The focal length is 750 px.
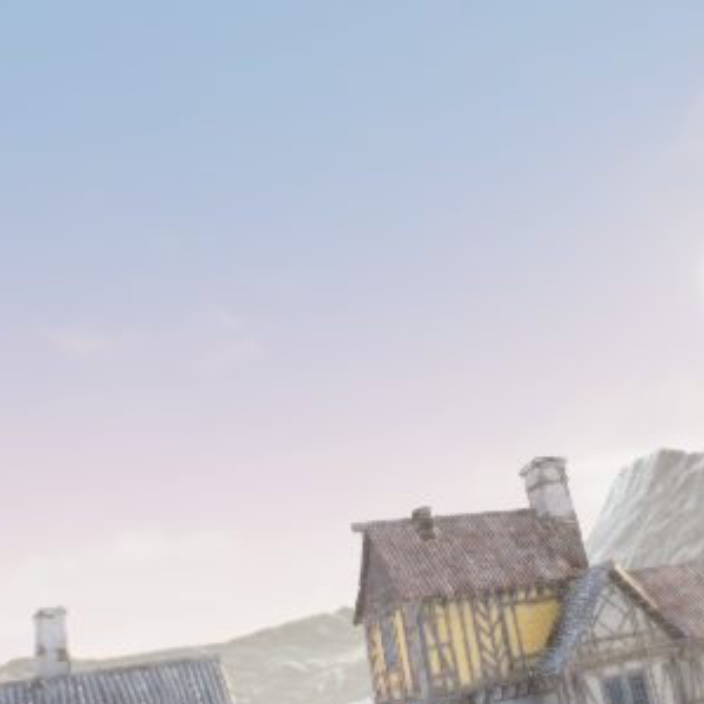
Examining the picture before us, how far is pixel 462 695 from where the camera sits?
21968mm

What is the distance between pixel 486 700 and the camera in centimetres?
2223

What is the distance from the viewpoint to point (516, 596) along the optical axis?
77.3ft

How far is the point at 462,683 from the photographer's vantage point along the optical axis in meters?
21.7

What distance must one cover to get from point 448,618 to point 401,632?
5.10ft

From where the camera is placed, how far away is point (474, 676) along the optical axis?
2191 cm

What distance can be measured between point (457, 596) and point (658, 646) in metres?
6.86

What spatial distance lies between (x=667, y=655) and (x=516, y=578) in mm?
5603

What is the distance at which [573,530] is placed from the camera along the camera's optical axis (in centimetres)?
2689

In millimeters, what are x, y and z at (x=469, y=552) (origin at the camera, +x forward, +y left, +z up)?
(24832, -4098, -7142)

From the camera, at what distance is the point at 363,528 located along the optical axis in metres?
25.3

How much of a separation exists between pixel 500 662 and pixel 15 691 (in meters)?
15.8

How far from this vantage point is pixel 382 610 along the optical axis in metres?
24.1

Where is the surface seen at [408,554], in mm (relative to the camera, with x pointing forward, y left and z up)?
(24341, -1954, -7001)

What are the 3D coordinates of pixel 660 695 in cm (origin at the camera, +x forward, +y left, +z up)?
(2132, -983, -1120)

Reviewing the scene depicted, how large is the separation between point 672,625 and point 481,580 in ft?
21.2

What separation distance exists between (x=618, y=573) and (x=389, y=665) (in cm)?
807

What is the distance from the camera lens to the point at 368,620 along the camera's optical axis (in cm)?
2523
